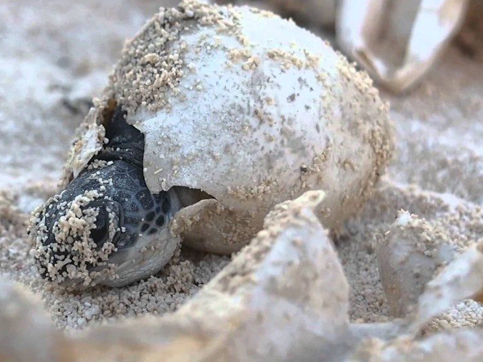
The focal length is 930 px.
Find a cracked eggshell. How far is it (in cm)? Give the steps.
Pixel: (243, 119)
Endpoints: (110, 79), (387, 159)
Span in the image = sqrt((387 - 110)**2 + (159 - 79)**2) = 288 px
Actual span ~ 4.3 cm
Depth = focal length * actual span / span in the image = 930 * 4.3 / 288 = 13.9 cm
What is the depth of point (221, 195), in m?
0.14
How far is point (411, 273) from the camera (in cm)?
12.4
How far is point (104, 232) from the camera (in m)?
0.13
